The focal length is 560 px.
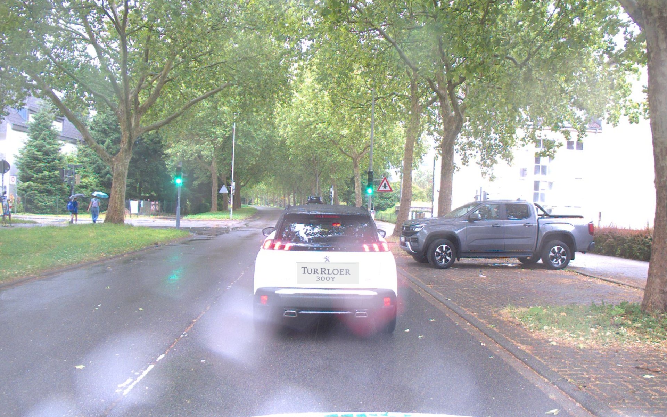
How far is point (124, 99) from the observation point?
2899 cm

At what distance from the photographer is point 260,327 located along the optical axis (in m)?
6.24

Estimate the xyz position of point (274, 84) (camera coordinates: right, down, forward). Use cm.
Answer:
(-322, -574, 2803)

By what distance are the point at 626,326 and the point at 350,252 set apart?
12.2ft

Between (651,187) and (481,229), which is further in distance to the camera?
(651,187)

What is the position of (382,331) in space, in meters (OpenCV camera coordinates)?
(0.50, 1.37, 6.37)

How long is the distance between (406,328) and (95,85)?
29.1 metres

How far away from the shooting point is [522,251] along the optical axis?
1536 cm

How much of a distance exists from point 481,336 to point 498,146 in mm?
24219

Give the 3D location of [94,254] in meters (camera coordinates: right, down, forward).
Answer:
(-6.46, 1.24, 14.82)

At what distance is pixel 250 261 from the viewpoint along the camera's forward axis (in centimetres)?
630

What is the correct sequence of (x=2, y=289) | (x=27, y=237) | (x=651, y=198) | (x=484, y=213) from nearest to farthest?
(x=2, y=289), (x=484, y=213), (x=27, y=237), (x=651, y=198)

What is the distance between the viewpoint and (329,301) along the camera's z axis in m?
6.27

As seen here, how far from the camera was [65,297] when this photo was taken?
8.94 m

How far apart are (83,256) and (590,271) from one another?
12.8 m

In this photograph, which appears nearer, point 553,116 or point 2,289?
point 2,289

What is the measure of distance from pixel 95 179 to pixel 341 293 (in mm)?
55406

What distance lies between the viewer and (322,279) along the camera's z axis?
6.29 meters

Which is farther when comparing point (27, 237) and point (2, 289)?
point (27, 237)

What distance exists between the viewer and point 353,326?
6224mm

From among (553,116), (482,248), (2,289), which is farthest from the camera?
(553,116)

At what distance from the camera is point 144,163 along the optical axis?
63.6m

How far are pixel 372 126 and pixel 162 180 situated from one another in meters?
42.0
